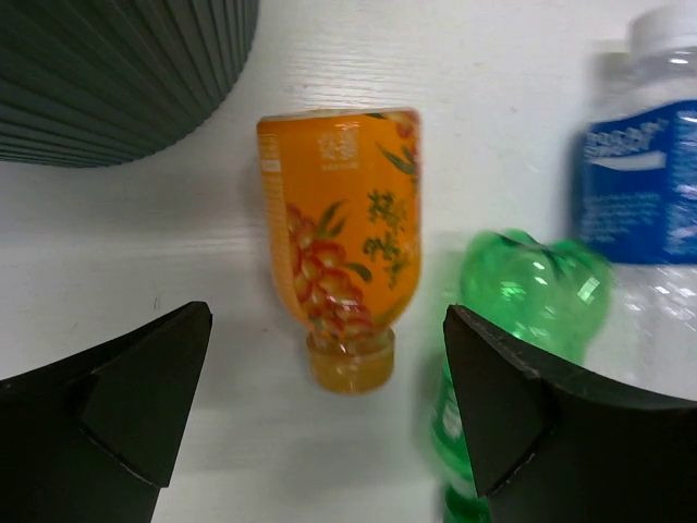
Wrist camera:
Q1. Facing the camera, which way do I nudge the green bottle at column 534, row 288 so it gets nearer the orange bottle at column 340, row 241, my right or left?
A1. right

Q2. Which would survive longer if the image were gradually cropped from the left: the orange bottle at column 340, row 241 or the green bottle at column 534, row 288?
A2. the green bottle

